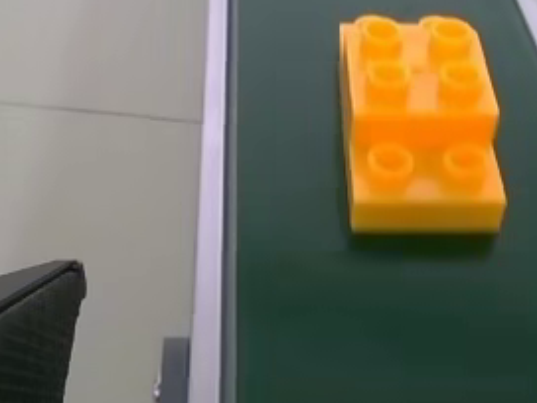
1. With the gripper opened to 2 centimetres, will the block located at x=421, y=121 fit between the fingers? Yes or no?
no
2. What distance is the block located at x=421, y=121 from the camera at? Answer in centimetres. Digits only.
15.7
